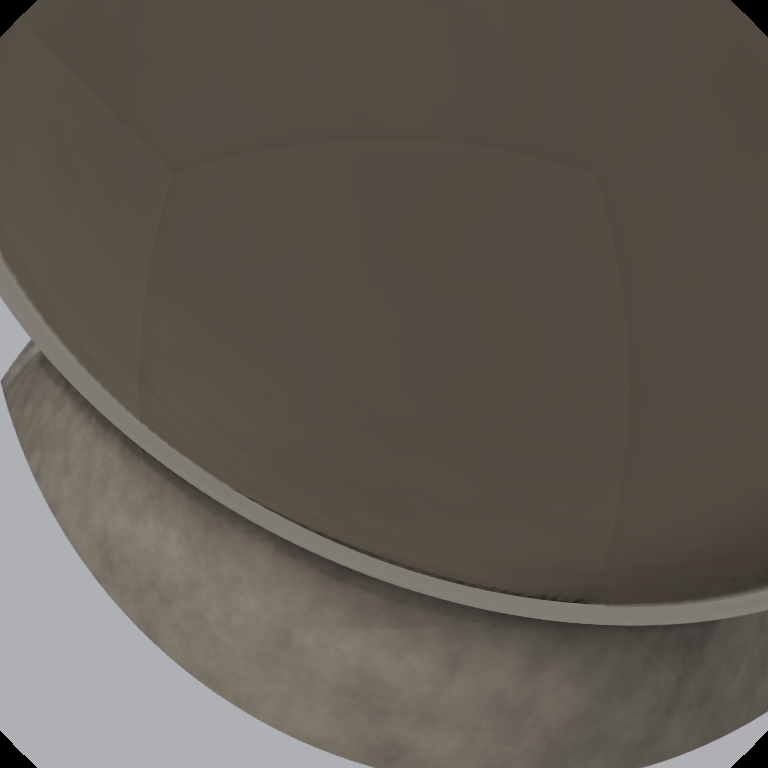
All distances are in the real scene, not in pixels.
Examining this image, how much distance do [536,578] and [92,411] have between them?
2938 millimetres

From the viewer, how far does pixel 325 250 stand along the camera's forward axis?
0.122m

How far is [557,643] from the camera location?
2.842 ft

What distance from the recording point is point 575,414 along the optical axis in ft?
0.462

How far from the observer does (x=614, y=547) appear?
27.9 centimetres

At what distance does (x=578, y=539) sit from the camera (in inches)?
11.31

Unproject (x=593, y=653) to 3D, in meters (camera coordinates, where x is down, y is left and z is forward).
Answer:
(1.211, -0.941, 0.791)

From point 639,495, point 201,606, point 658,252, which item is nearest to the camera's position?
point 658,252

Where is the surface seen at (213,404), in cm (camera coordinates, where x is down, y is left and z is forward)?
(2.6, 21.8, 35.8)

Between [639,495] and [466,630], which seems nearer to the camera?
[639,495]

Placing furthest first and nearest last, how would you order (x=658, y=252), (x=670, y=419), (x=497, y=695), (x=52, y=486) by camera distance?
1. (x=52, y=486)
2. (x=497, y=695)
3. (x=670, y=419)
4. (x=658, y=252)

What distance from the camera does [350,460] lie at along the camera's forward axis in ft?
1.022

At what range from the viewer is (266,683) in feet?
2.686

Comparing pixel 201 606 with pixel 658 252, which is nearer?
pixel 658 252

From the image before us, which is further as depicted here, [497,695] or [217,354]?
[497,695]

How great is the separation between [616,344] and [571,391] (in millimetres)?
36

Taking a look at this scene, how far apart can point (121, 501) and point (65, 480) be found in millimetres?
763

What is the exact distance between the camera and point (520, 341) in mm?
122

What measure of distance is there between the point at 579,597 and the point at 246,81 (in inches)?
54.25

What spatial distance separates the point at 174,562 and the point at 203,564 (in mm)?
187

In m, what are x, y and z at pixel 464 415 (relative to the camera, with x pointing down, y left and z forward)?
(0.018, -0.047, 0.178)

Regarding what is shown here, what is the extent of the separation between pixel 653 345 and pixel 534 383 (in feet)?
0.197

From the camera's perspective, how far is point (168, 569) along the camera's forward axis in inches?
43.62
